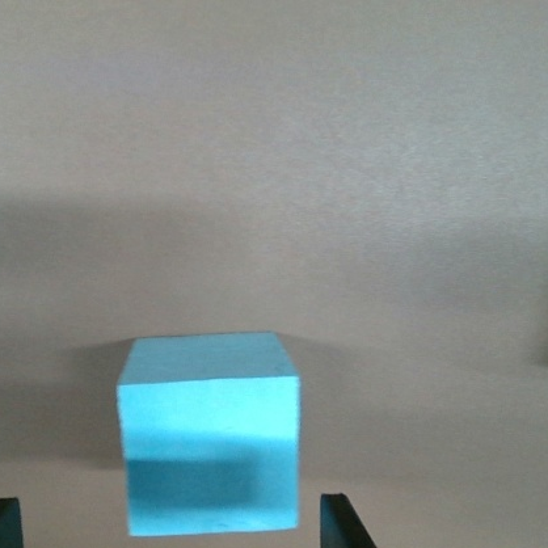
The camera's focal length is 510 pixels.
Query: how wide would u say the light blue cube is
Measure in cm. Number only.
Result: 6
